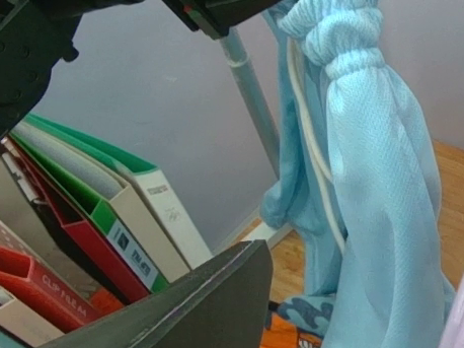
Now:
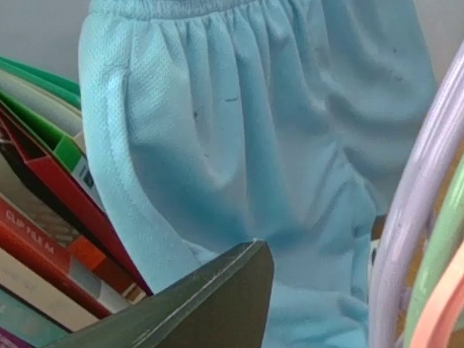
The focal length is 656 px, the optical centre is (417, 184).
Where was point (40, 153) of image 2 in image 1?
[76, 217]
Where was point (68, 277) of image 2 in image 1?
hidden
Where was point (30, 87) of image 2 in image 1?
[69, 149]
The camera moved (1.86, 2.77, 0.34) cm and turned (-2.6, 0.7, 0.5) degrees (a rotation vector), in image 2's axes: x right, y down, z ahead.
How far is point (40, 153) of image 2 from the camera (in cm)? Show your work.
Match in image 1: (76, 217)
Lens distortion: small
Without the rotation = (76, 217) rotated by (2.6, -0.7, -0.5) degrees = (66, 190)
Disparity in y = 190 - 153 = 37 px
Pixels from centre = 190 - 184 = 6 px
Depth = (focal length * move down - pixels from centre * move ahead) / disparity = (656 * 2.77 - 6 * 0.34) / 37 = (1817.12 - 2.04) / 37 = 1815.08 / 37 = 49.1 cm
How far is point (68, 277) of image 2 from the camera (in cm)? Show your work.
Match in image 1: hidden, so can't triangulate
Depth by eye: about 51.8 cm
